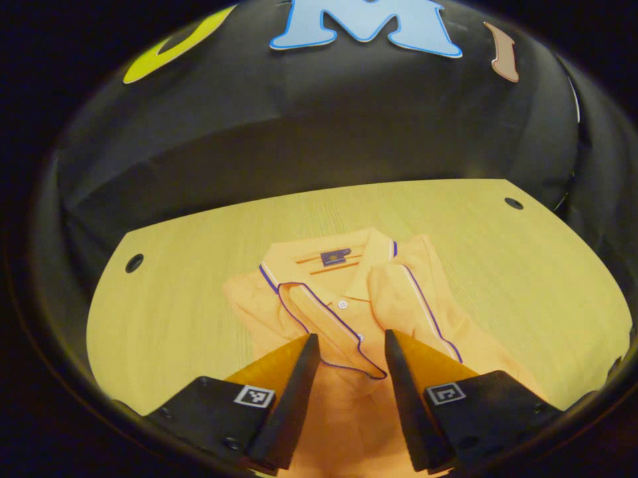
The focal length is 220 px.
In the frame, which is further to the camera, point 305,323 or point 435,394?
point 305,323

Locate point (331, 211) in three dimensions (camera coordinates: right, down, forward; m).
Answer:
(0.023, -0.058, 0.387)

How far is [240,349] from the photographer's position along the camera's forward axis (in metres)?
0.191

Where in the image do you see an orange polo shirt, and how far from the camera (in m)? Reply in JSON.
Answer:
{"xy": [337, 299], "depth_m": 0.233}

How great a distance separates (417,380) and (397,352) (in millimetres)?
34

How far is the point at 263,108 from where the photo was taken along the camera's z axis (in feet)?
1.086

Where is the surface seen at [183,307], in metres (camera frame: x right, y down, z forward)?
(-0.198, 0.106, 0.244)

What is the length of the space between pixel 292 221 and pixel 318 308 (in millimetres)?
210

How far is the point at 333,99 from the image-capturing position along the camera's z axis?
1.082 ft

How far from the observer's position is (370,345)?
0.181 m

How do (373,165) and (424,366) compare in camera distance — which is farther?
(373,165)

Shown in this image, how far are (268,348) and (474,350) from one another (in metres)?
0.210

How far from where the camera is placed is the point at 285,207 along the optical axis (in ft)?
1.381

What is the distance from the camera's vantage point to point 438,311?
0.175 meters

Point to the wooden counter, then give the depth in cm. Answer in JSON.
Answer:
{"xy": [523, 278], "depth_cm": 19.1}

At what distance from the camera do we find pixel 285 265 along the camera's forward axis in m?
0.283

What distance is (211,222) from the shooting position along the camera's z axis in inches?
16.24

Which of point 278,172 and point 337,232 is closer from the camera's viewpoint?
point 337,232

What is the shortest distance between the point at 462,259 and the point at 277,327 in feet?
0.843
